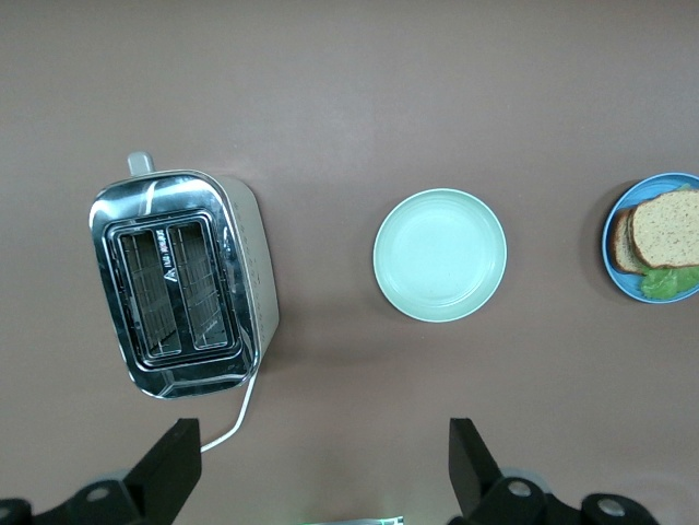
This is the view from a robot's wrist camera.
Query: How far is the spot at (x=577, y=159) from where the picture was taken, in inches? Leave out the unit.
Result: 24.7
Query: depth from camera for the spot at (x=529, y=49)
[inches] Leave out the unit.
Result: 23.6
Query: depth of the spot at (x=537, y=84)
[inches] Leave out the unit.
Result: 24.0
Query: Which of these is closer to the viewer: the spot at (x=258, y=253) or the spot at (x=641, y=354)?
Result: spot at (x=258, y=253)
